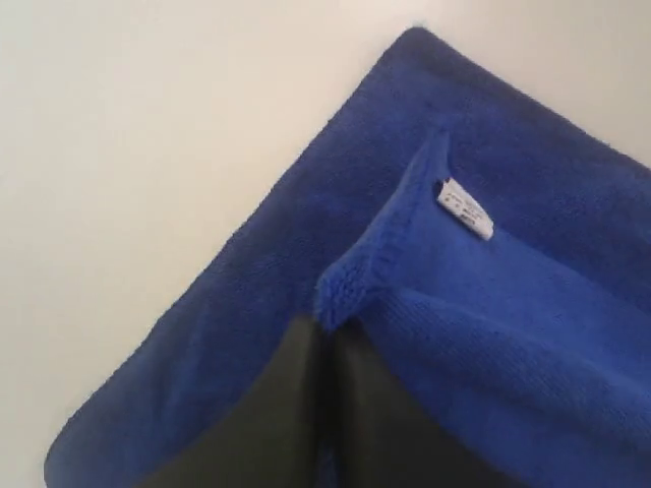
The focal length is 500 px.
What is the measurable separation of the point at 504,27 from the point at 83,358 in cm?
26.6

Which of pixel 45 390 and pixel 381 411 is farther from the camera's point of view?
pixel 45 390

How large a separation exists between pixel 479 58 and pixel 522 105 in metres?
0.033

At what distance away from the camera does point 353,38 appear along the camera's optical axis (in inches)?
10.24

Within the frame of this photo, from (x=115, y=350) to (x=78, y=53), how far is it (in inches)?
7.10

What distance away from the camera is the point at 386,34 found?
25.5 cm

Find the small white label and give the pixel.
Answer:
(465, 208)

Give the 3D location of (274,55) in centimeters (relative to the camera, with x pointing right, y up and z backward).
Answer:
(-2.7, 8.9, -27.0)

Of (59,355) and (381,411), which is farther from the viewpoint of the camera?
(59,355)

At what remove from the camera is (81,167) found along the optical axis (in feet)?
0.948

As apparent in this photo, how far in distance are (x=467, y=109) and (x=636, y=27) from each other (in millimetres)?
82

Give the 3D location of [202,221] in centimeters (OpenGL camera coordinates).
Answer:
(-6.3, 0.0, -26.0)

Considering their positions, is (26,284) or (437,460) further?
(26,284)

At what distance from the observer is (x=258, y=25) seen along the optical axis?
27.7 centimetres

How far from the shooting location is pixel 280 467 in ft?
0.203

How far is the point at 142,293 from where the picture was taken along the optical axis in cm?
26.1

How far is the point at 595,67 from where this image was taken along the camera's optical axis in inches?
8.85

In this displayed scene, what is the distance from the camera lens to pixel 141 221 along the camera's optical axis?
0.889 ft
